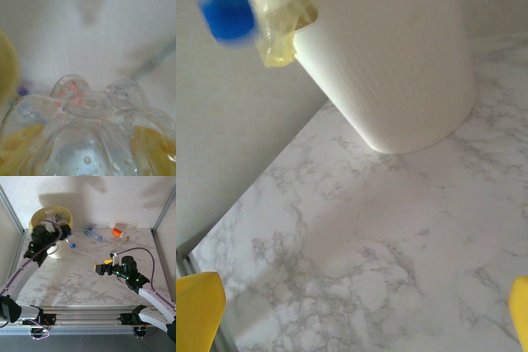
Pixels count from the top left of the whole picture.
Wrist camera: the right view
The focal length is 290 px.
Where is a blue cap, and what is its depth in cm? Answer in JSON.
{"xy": [226, 18], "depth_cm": 17.0}
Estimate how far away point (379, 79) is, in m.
0.368
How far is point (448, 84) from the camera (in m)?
0.403
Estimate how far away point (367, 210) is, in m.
0.444
